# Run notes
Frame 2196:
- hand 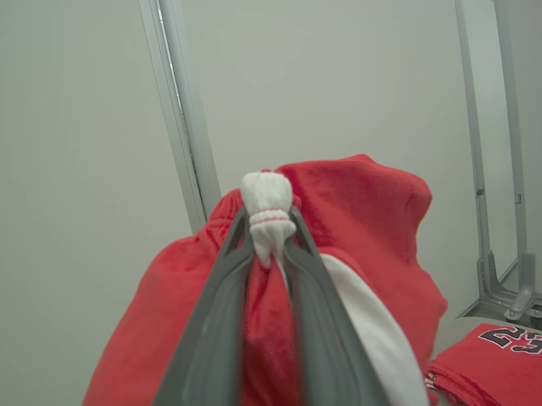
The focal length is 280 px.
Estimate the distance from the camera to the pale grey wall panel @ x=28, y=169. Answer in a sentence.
Looking through the camera, the pale grey wall panel @ x=28, y=169 is about 0.373 m away.
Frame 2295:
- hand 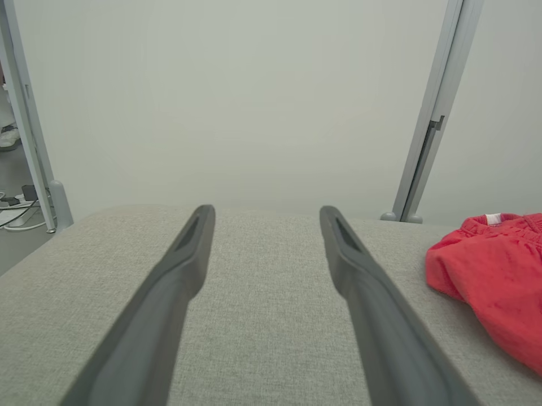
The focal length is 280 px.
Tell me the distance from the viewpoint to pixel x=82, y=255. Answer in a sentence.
In camera coordinates, pixel x=82, y=255 has a depth of 0.341 m.
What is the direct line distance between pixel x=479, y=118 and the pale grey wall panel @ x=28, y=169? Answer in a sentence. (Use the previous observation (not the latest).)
The straight-line distance between pixel x=479, y=118 and the pale grey wall panel @ x=28, y=169 is 1.150 m.
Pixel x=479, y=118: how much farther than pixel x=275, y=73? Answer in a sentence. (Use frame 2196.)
How much farther pixel x=479, y=118 is than pixel x=275, y=73 from the camera: 0.338 m.
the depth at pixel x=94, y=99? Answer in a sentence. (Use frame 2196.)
From the look of it, pixel x=94, y=99 is 0.408 m from the camera.
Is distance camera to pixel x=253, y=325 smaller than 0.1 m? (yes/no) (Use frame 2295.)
No
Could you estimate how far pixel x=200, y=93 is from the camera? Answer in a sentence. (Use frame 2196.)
The estimated depth of pixel x=200, y=93 from the camera is 0.466 m.
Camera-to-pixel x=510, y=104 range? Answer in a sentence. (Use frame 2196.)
The estimated depth of pixel x=510, y=104 from the camera is 0.742 m.
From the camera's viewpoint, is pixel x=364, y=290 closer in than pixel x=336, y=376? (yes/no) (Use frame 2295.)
Yes
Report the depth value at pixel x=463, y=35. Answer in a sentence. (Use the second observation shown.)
Measured from the camera, pixel x=463, y=35 is 0.544 m away.
